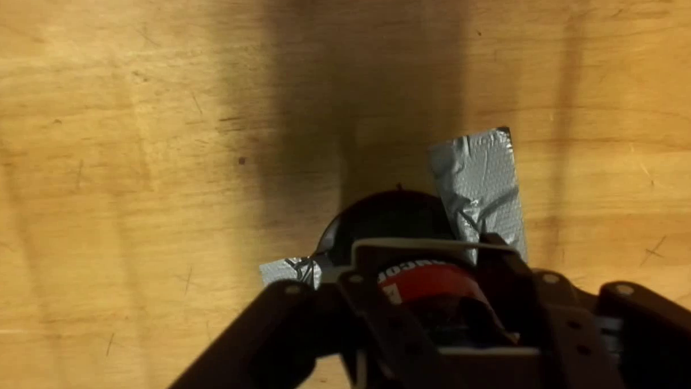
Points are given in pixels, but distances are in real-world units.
Question: Calculate the distance from pixel <235, 138> to pixel <168, 120>.
Answer: 3.7 cm.

Question: What's the range from the camera to pixel <341, 175>?
Answer: 24.7 cm.

Question: Camera-to-pixel <235, 138> range?
Answer: 23.7 cm.

Question: From the camera, how far is pixel <680, 194>?
Answer: 26.1 cm.

